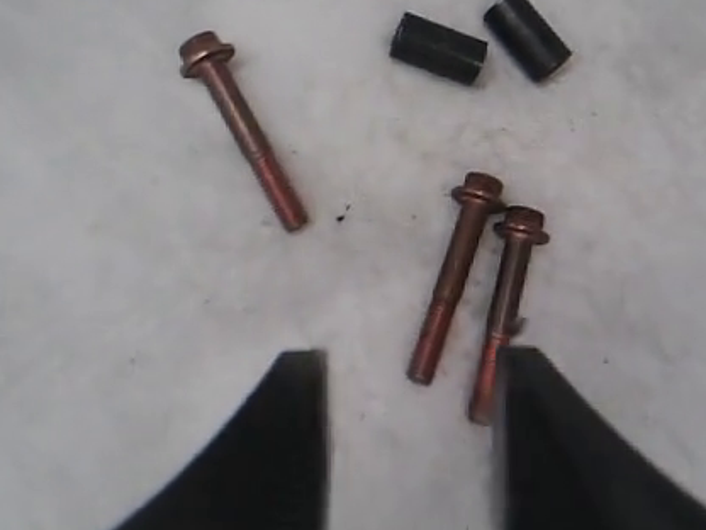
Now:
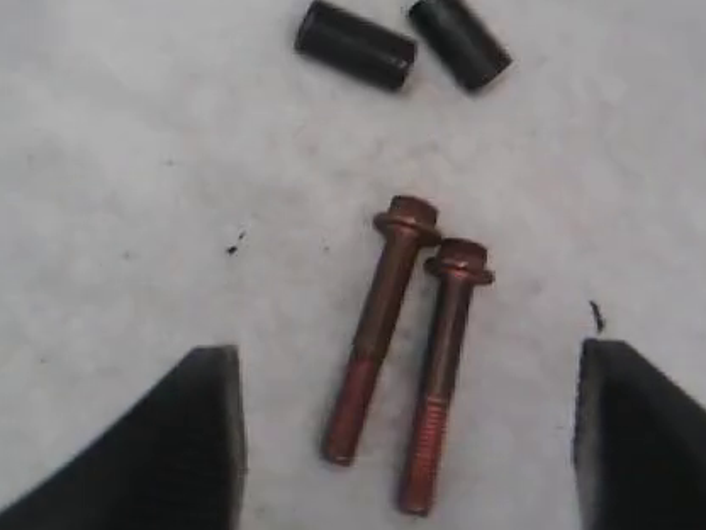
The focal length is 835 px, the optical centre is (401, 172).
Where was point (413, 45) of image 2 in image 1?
[486, 45]
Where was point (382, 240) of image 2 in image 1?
[458, 208]
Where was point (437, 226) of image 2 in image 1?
[501, 197]
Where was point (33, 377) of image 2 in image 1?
[200, 312]
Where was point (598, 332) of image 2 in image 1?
[642, 283]
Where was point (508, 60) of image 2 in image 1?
[569, 53]
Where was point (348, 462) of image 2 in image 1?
[429, 382]
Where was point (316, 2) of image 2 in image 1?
[406, 17]
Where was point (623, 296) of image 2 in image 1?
[668, 253]
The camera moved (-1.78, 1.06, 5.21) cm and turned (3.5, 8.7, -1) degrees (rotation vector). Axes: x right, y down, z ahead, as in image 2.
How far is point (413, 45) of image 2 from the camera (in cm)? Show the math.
In image 1: (486, 45)
Lens distortion: small
Without the rotation = (486, 45) rotated by (-3.5, -8.7, 1) degrees = (360, 98)
Shift in x = 360 − 413 = -53 px
Pixels from centre = 360 − 401 = -41 px
Depth = (focal length × move right − pixels from centre × move ahead) / shift = (835 × (-1.78) − (-41) × 5.21) / (-53) = (-1486.3 − (-213.61)) / (-53) = -1272.69 / (-53) = 24.0 cm
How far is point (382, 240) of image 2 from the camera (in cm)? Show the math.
In image 1: (458, 208)
Lens distortion: small
Without the rotation = (458, 208) rotated by (-3.5, -8.7, 1) degrees = (330, 259)
Shift in x = 330 − 382 = -52 px
Pixels from centre = 330 − 401 = -71 px
Depth = (focal length × move right − pixels from centre × move ahead) / shift = (835 × (-1.78) − (-71) × 5.21) / (-52) = (-1486.3 − (-369.91)) / (-52) = -1116.39 / (-52) = 21.5 cm
